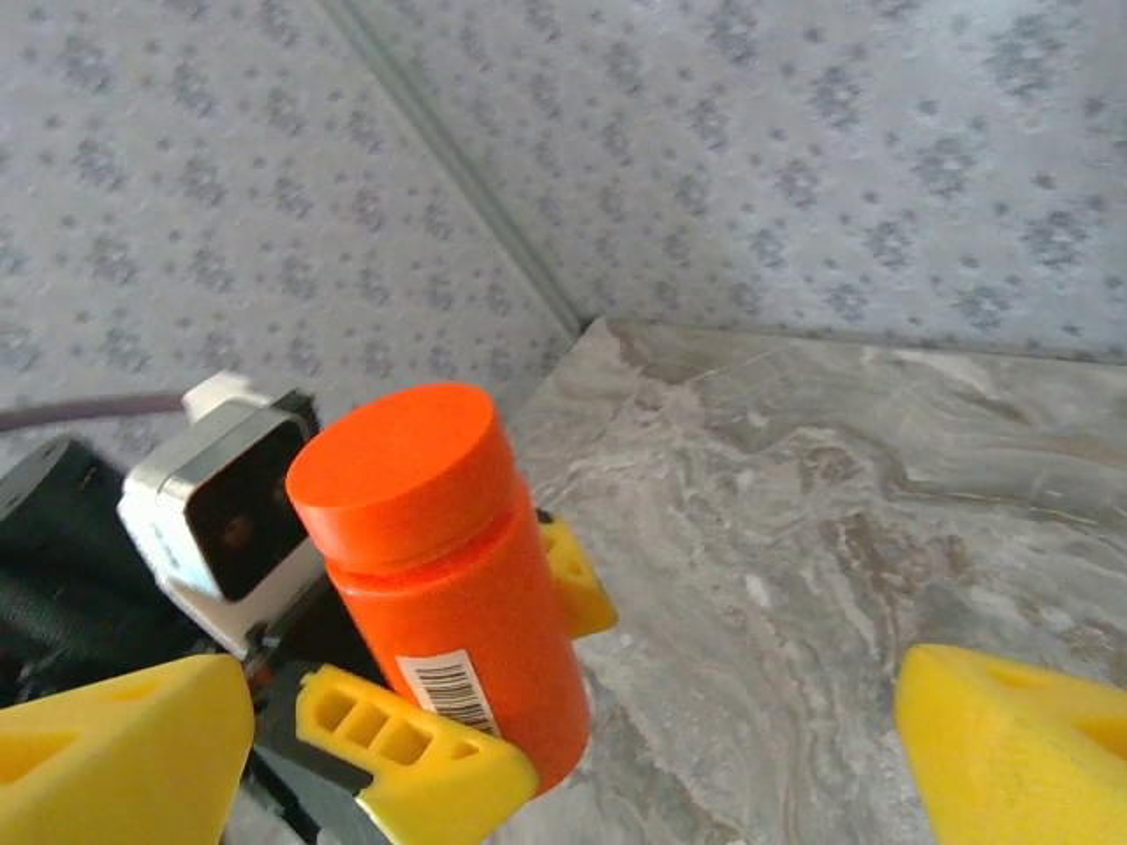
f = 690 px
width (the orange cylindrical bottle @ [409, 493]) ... 0.047 metres
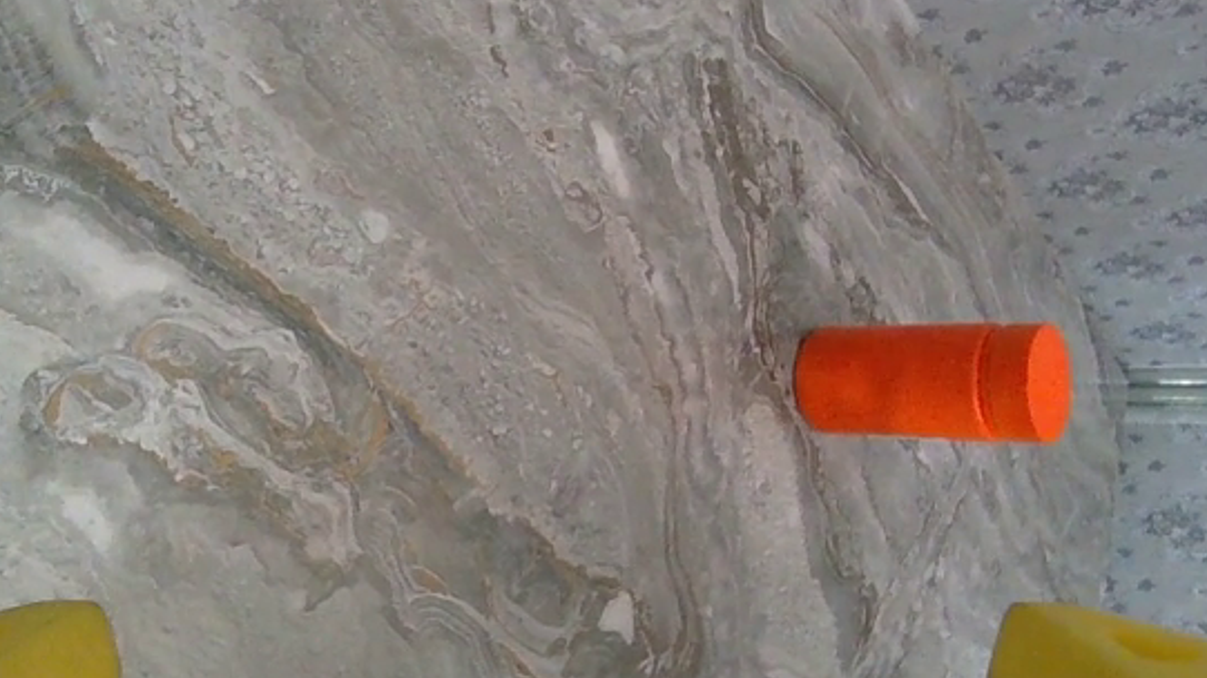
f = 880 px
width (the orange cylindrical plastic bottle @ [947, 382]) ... 0.049 metres
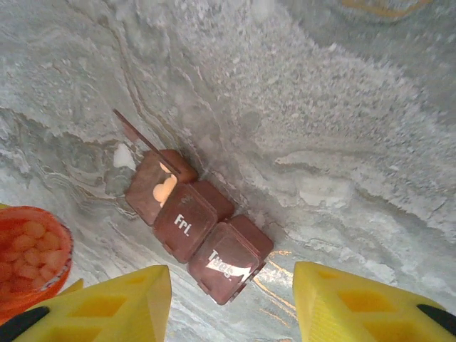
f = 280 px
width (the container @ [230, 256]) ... 0.029 metres
